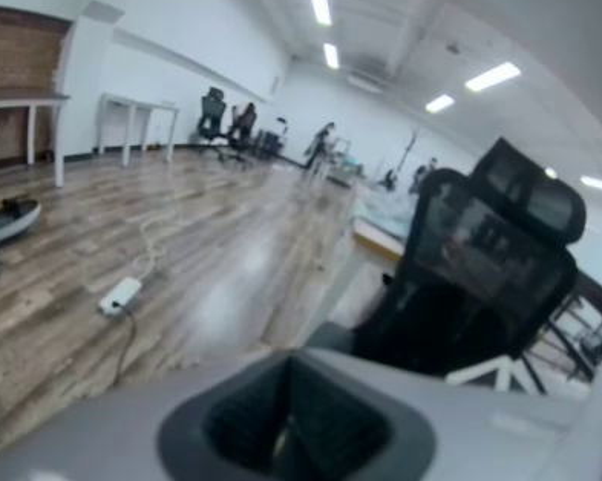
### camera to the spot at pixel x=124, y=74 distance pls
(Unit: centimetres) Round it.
I'd estimate 186 centimetres.

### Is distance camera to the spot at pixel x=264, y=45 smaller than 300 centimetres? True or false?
false

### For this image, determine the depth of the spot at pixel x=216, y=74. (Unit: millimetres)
3296 millimetres.

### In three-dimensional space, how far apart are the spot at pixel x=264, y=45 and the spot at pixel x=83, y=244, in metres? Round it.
Roughly 5.11 metres.

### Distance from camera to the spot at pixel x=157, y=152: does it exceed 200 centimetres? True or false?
true

